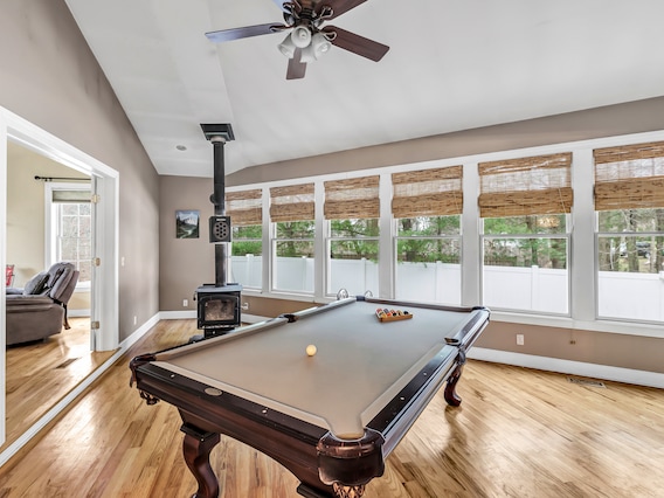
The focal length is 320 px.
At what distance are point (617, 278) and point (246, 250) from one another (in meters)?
5.03

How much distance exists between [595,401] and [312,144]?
418 cm

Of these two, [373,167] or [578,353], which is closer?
[578,353]

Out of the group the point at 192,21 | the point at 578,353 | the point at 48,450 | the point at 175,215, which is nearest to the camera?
the point at 48,450

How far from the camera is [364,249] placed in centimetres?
455

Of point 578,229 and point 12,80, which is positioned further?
point 578,229

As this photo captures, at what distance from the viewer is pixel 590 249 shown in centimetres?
322

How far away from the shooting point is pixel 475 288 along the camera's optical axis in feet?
12.3

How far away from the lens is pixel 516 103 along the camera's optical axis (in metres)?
3.23

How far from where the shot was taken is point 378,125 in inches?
154

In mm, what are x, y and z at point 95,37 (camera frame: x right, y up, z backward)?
(-2309, 2061, -3157)

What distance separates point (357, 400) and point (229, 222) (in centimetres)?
359

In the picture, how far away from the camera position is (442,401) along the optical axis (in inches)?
106

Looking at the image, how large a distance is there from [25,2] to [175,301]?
4.31 m

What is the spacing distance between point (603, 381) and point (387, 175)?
3.19 m

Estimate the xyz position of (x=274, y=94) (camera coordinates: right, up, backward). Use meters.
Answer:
(-0.66, 1.76, -3.65)

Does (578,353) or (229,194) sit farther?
(229,194)

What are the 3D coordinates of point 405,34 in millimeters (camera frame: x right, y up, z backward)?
(624, 1827, -2713)

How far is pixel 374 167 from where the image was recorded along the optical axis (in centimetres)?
433

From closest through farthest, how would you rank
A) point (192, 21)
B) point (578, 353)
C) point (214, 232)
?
point (192, 21)
point (578, 353)
point (214, 232)

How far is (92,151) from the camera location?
10.9ft

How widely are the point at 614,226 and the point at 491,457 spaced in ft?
8.76

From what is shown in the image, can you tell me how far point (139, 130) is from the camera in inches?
176
